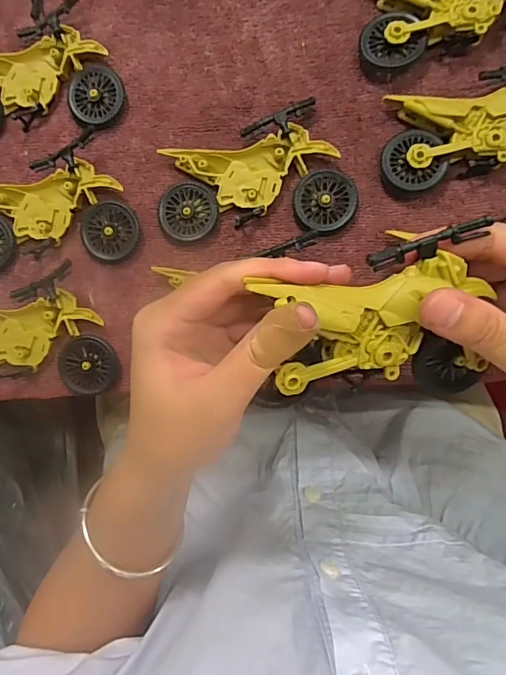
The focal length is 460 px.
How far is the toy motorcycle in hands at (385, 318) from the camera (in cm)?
19.1
